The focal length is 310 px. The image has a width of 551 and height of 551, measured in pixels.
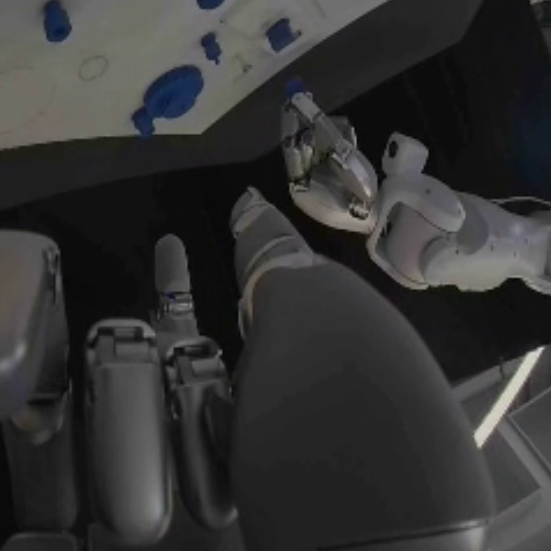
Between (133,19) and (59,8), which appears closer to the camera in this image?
(59,8)

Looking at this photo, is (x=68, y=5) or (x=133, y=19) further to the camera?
(x=133, y=19)

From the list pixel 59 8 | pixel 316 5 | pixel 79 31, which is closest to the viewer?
pixel 59 8

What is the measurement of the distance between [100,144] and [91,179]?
0.08 m

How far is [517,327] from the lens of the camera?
1201 mm

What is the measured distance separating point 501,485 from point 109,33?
2814 millimetres

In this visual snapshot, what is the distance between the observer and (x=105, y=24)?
0.483 ft

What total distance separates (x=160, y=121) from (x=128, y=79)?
0.11 m

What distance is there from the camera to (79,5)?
12.2 cm

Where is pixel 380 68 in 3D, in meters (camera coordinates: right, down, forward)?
(0.220, -0.342, 0.575)

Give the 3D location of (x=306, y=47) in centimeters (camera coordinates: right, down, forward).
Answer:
(4.3, -22.9, 35.3)

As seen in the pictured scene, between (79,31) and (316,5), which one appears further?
(316,5)

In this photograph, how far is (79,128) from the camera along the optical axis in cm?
24.8

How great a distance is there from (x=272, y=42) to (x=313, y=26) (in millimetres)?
67

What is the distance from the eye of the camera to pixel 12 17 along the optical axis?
0.10 m

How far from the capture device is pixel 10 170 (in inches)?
8.75

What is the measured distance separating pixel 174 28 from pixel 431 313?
1.28 meters

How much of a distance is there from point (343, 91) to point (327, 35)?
32.2 cm

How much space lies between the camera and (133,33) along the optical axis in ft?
0.57

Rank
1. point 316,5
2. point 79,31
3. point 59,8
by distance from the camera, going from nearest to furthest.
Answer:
point 59,8 → point 79,31 → point 316,5

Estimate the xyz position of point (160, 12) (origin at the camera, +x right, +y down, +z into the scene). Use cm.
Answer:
(-7.3, -14.3, 17.2)

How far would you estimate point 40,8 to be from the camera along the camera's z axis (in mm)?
105

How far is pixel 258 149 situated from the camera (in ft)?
2.46
